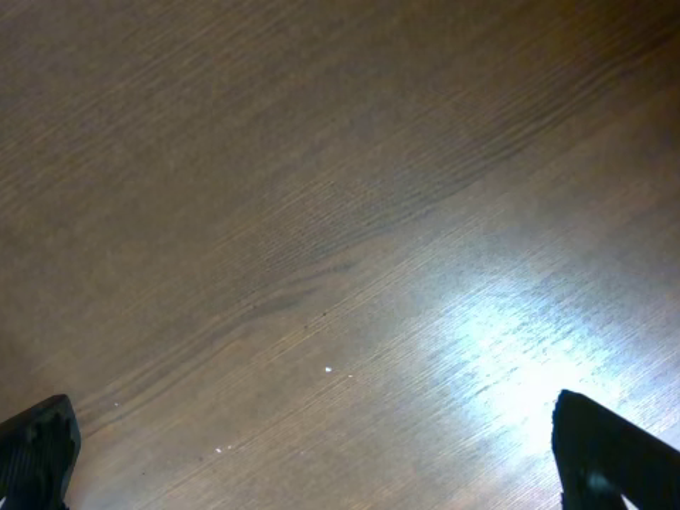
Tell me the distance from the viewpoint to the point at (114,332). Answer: approx. 32.7 cm
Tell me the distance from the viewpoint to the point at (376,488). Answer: approx. 38.3 cm
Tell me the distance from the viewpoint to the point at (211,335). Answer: approx. 34.1 cm
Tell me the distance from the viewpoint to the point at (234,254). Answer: approx. 33.6 cm
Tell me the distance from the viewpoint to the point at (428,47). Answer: approx. 34.4 cm
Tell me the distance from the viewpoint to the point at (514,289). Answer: approx. 38.1 cm
